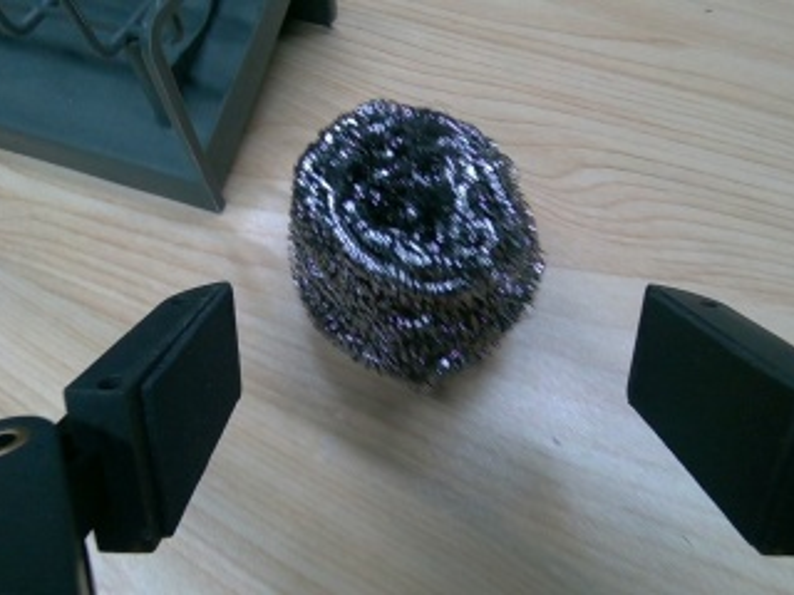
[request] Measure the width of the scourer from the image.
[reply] 5.8cm
